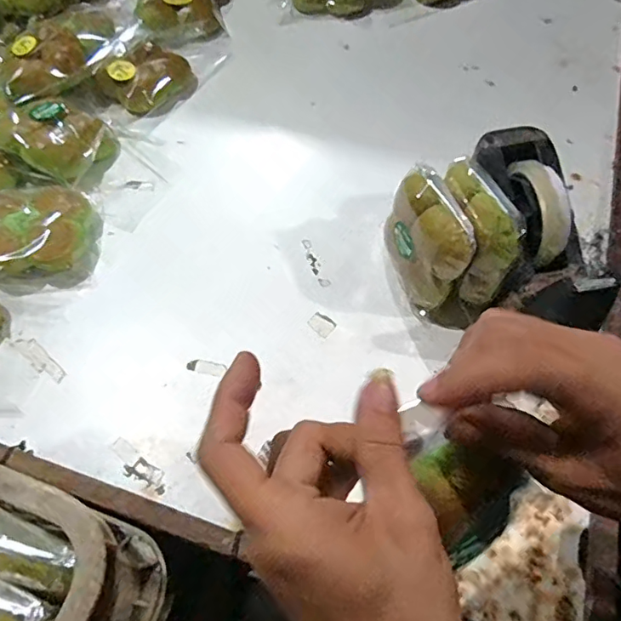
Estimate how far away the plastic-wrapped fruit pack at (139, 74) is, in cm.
67.2
